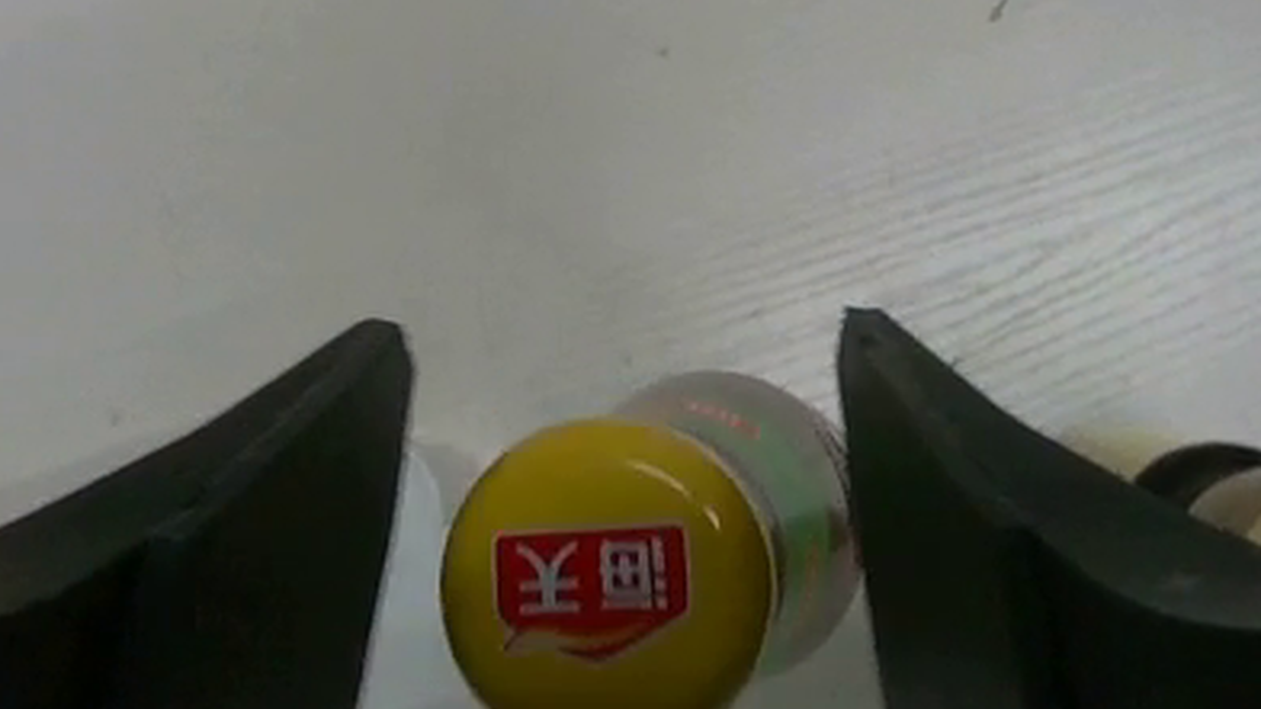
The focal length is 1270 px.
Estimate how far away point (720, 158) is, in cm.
32.4
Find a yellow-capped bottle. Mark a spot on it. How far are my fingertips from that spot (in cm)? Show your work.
Where the fingertips would meet: at (621, 345), depth ≈ 14.9 cm
Yellow-capped bottle: at (652, 553), depth ≈ 11.6 cm
Ahead = object depth - fingertip depth = 11.6 - 14.9 = -3.3 cm
Right of the fingertips ≈ 0.4 cm
Down from the fingertips ≈ 1.5 cm
Straight-line distance = √(ahead² + right² + down²) = √((-3.3)² + 0.4² + 1.5²) = 3.6 cm
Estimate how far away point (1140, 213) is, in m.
0.305
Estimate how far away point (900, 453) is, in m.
0.111
